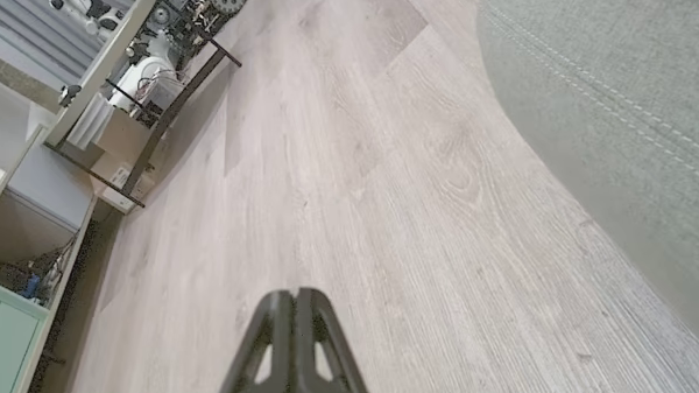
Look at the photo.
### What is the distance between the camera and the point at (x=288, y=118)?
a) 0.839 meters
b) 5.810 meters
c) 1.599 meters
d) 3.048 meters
c) 1.599 meters

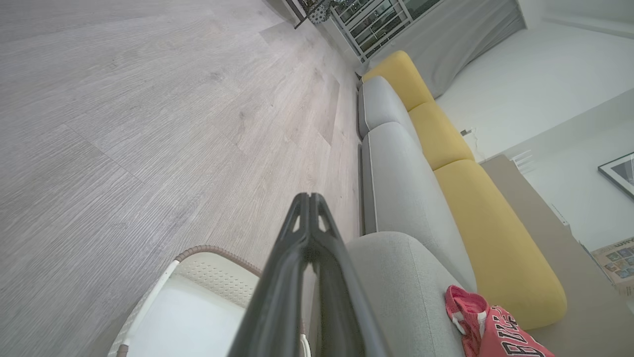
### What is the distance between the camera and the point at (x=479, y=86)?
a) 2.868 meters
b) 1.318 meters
a) 2.868 meters

